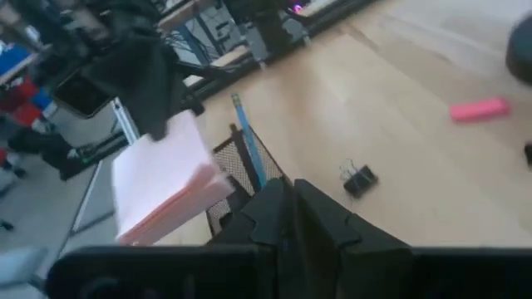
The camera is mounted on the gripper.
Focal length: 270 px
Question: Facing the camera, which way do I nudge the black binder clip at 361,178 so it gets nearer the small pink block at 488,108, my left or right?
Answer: left

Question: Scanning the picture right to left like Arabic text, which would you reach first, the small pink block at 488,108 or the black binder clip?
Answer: the small pink block

